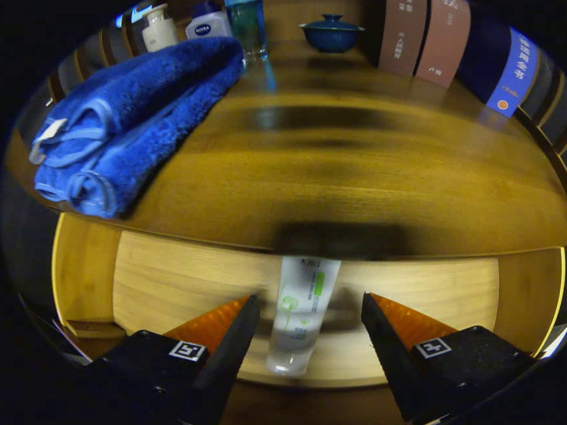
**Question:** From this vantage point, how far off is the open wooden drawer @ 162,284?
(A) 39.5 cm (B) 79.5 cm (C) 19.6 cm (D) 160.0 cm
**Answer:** (C) 19.6 cm

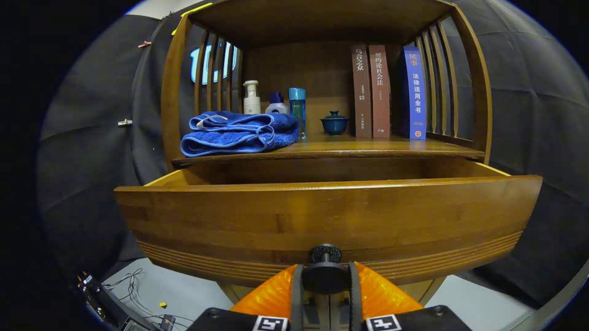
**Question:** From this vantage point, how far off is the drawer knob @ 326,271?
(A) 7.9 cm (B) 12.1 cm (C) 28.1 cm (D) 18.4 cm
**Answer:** (B) 12.1 cm

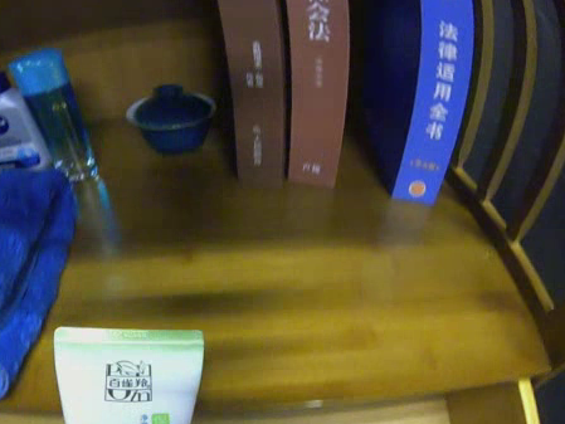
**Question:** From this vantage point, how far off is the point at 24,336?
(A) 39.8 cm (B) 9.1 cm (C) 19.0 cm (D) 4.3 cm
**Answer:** (C) 19.0 cm

